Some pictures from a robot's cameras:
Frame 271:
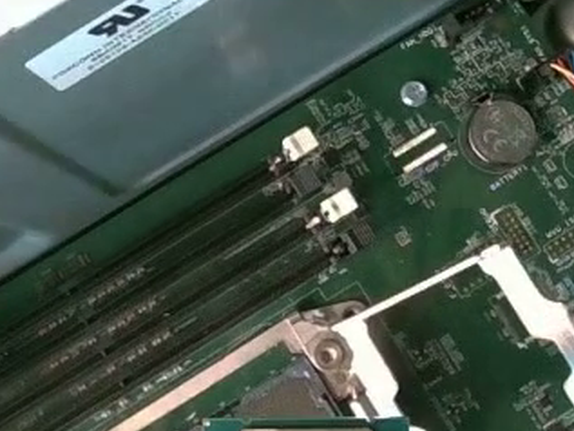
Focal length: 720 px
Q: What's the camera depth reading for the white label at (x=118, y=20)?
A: Around 0.106 m
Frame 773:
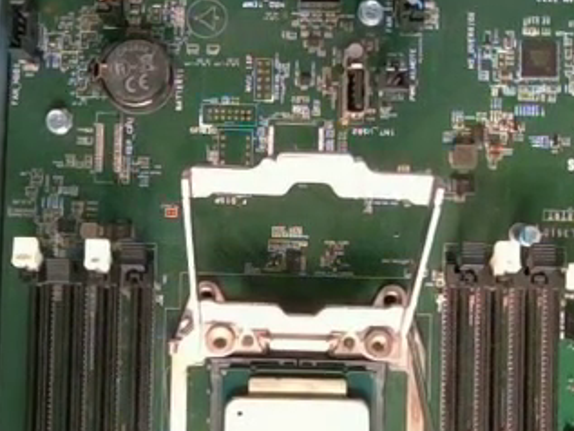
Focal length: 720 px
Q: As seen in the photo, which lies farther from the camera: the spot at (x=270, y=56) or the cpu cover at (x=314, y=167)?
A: The spot at (x=270, y=56)
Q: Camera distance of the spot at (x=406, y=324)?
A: Around 0.200 m
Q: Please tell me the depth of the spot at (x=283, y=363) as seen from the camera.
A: Around 0.211 m
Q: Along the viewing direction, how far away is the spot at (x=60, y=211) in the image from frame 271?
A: Around 0.183 m
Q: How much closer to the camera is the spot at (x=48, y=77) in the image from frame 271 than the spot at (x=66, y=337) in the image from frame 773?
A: 0.101 m
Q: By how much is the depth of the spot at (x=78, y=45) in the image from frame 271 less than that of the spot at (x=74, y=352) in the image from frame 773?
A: 0.105 m
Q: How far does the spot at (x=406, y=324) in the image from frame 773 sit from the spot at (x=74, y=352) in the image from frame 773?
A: Around 0.097 m
